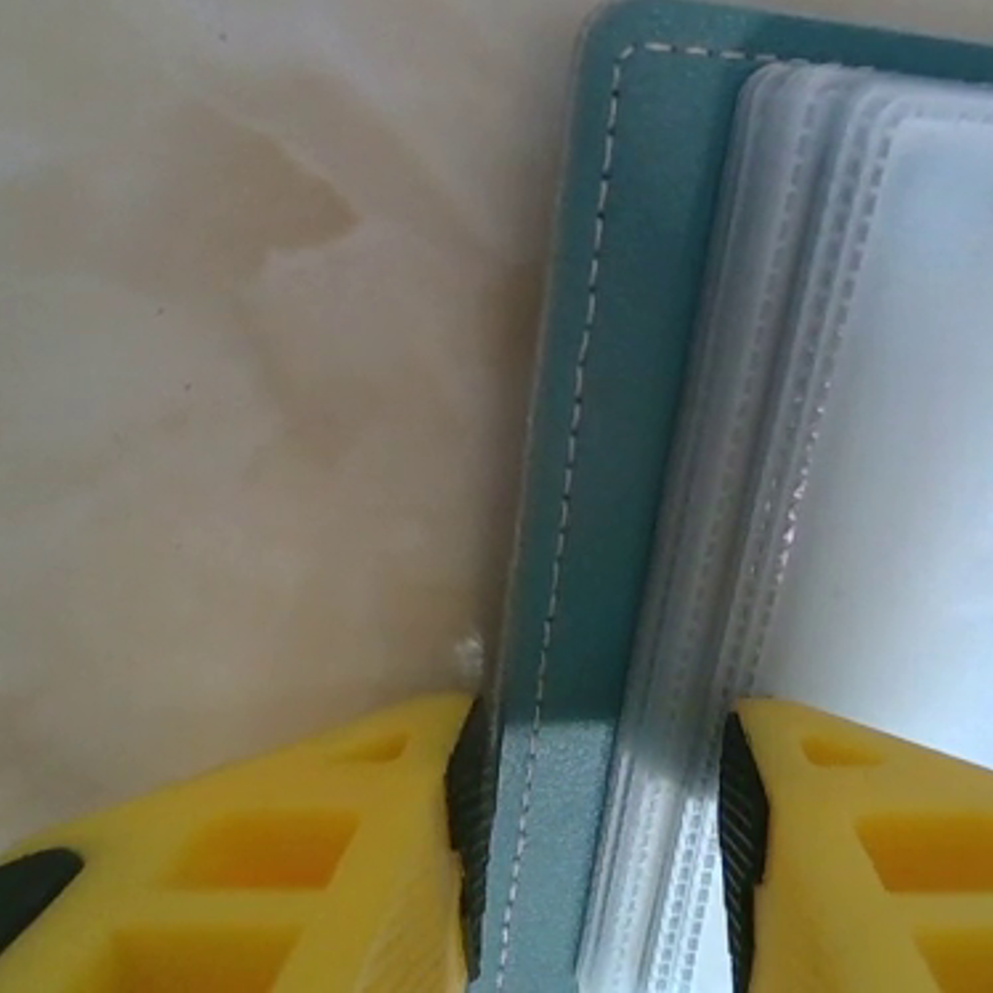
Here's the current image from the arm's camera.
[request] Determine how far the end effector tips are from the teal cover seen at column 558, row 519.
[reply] 2 centimeters.
